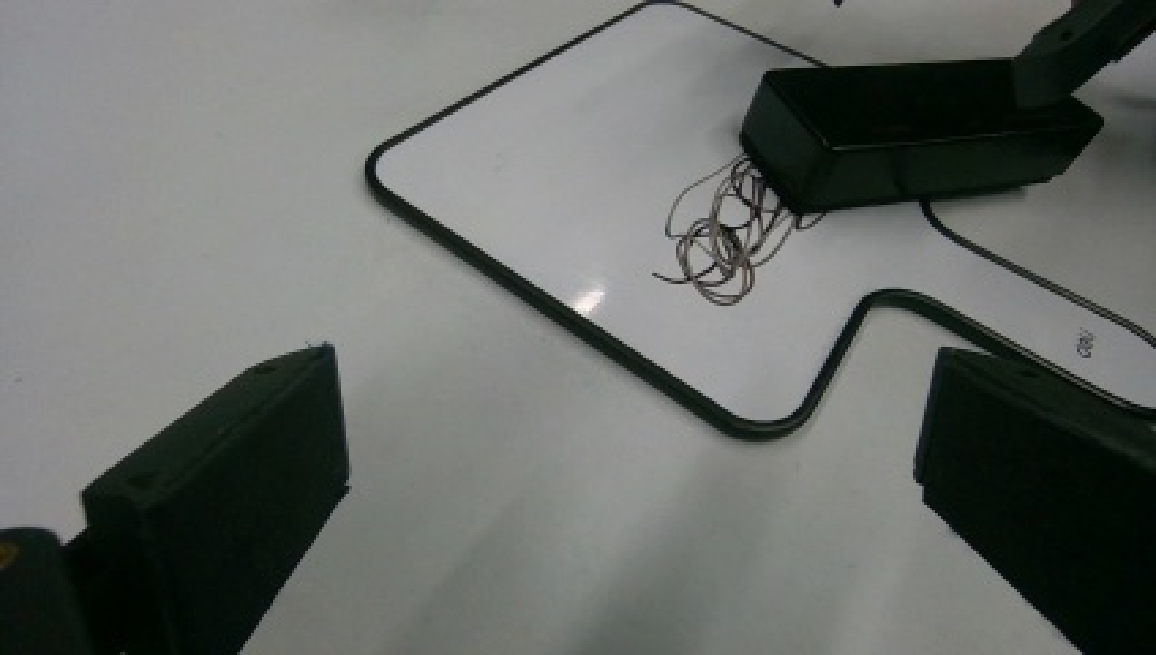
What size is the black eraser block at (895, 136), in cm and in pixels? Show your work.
Real size ~ 12.7 cm
Edge pixels: (743, 143), (1099, 127)
Apparent size = sqrt((1099 - 743)**2 + (143 - 127)**2) = 356 px
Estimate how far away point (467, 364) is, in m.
0.160
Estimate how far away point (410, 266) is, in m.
0.178
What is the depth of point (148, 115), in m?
0.206
